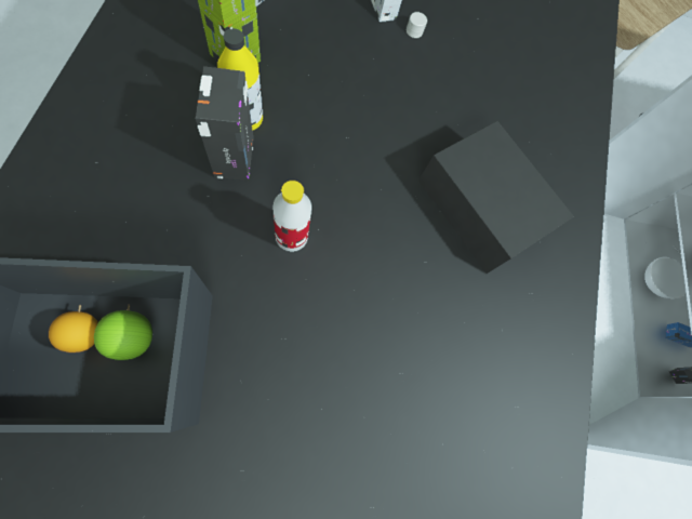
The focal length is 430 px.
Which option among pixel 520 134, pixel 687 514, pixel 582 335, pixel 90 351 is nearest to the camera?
pixel 90 351

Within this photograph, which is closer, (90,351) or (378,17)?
(90,351)

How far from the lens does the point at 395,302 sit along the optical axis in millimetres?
755

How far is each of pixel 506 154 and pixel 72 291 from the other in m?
0.752

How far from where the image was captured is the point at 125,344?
0.609 metres

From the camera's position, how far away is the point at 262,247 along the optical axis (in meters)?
0.754

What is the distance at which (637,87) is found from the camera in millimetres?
1909

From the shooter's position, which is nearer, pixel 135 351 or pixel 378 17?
pixel 135 351

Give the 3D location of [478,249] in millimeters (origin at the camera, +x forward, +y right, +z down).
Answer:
(774, 238, -18)

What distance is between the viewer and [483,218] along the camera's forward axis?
0.720 m

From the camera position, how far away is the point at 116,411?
0.644 m

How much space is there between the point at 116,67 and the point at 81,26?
3.656 ft

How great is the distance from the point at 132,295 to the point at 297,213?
30.4 centimetres

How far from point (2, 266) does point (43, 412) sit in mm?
236

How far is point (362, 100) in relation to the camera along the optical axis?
876 mm

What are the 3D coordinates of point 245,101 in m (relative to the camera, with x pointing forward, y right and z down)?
(0.683, -0.159, -0.251)

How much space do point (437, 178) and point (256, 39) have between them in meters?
0.432

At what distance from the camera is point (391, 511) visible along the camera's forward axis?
0.653 m

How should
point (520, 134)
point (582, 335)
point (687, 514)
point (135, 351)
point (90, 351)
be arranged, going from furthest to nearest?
1. point (687, 514)
2. point (520, 134)
3. point (582, 335)
4. point (90, 351)
5. point (135, 351)

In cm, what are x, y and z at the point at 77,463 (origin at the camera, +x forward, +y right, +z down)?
(62.0, -38.7, 29.4)

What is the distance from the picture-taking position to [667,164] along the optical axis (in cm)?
134.9

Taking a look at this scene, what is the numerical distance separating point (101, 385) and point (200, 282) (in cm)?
22.8

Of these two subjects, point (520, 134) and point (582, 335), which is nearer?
point (582, 335)
